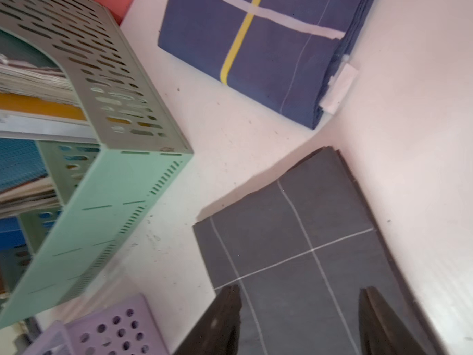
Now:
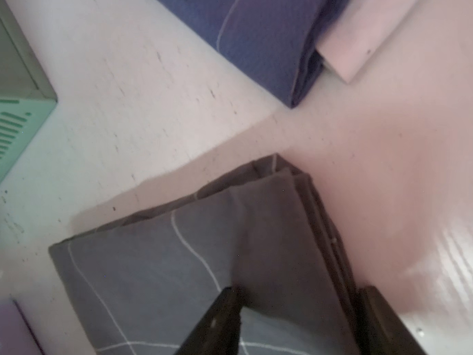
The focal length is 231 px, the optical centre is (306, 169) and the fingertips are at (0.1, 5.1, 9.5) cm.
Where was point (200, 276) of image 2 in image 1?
[289, 214]
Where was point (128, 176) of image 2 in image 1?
[232, 184]
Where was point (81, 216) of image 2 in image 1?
[201, 213]
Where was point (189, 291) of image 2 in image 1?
[282, 225]
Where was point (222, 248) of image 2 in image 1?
[303, 193]
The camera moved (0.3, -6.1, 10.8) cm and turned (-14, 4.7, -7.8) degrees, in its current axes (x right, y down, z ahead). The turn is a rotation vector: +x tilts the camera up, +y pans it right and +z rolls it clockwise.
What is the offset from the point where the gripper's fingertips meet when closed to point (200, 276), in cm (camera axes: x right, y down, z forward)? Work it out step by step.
In image 1: (289, 214)
Lens distortion: small
With the camera's turn undone = (289, 214) rotated by (14, -4.7, 7.8) degrees = (268, 153)
Disparity in y = 153 - 276 = -123 px
Pixels from centre = 153 - 169 = -16 px
Depth = (focal length * move down - pixels from centre * move ahead) / disparity = (231 * (-6.1) - (-16) * 10.8) / (-123) = (-1409.1 - (-172.8)) / (-123) = -1236.3 / (-123) = 10.1 cm
Right of the camera ~ -4.6 cm
Down from the camera ~ 4.3 cm
From the fingertips = (right, down, depth) - fingertips = (-4.6, 4.3, 10.1) - (0.1, 5.1, 9.5) = (-4.7, -0.8, 0.6) cm
Would the fingertips close on that exact spot? maybe
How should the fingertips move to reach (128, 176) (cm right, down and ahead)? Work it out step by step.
In image 1: (232, 184)
Lens distortion: small
With the camera's turn undone = (232, 184) rotated by (14, -4.7, 7.8) degrees = (211, 115)
Disparity in x = 211 - 128 = 83 px
Pixels from centre = 211 - 306 = -95 px
Depth = (focal length * move right - pixels from centre * move ahead) / disparity = (231 * 0.3 - (-95) * 10.8) / 83 = (69.3 - (-1026)) / 83 = 1095.3 / 83 = 13.2 cm
Right of the camera = (x - centre x) * depth / focal length = (128 - 306) * 13.2 / 231 = -10.2 cm
Down from the camera = (y - centre y) * depth / focal length = (176 - 169) * 13.2 / 231 = 0.4 cm
From the fingertips = (right, down, depth) - fingertips = (-10.2, 0.4, 13.2) - (0.1, 5.1, 9.5) = (-10.3, -4.7, 3.7) cm
Would the fingertips close on that exact spot? no
